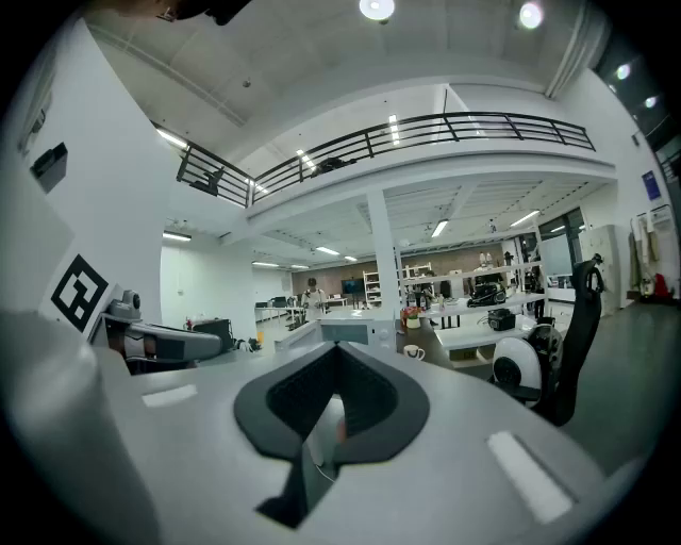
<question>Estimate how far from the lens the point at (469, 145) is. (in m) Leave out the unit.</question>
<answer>1.30</answer>
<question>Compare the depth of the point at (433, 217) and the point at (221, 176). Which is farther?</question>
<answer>point at (433, 217)</answer>
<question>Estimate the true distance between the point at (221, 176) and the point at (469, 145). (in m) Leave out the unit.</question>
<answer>3.99</answer>
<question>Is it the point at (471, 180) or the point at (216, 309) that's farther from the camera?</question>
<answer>point at (216, 309)</answer>
